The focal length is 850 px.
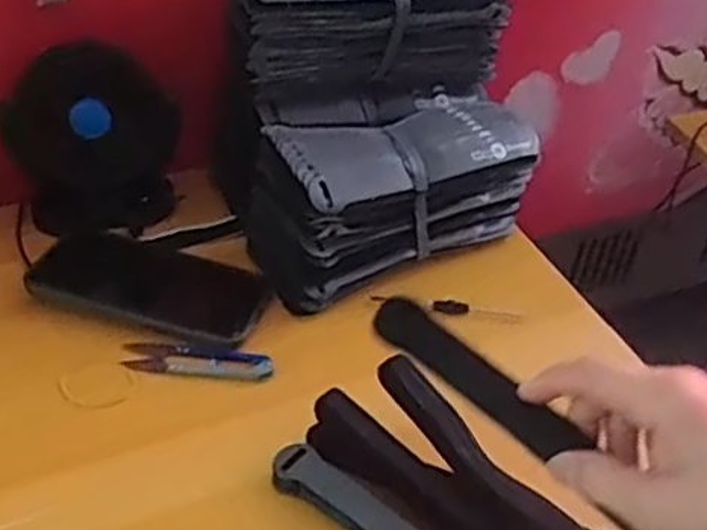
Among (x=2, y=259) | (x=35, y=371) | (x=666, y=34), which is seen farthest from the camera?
(x=666, y=34)

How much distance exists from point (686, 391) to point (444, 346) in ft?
0.430

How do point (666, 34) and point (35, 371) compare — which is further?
point (666, 34)

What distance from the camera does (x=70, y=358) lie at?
0.582 m

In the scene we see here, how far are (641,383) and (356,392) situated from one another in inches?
8.33

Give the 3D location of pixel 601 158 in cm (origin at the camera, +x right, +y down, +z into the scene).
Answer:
(28.8, -12.4, 98.3)

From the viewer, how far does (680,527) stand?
362 millimetres

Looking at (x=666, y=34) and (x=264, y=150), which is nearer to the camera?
(x=264, y=150)

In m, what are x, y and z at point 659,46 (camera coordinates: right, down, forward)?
(0.321, -0.230, 0.890)

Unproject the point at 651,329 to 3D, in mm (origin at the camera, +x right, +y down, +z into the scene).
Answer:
(538, 116, 1525)

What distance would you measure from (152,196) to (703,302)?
1.107 metres

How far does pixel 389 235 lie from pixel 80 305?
0.737 feet

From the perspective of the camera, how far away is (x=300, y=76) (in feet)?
2.080

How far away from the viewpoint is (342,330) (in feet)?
1.986

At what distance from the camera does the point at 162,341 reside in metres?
0.591

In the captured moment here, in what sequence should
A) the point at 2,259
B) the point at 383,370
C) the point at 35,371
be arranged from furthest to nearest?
1. the point at 2,259
2. the point at 35,371
3. the point at 383,370

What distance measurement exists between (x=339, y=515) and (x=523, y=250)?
29.5 cm

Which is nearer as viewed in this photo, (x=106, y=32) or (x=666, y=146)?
(x=106, y=32)

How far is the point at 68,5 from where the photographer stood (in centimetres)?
62.1

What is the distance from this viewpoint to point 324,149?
2.132 feet

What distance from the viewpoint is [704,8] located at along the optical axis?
88.0 cm

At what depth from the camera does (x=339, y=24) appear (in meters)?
0.616

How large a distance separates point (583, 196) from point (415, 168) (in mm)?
454
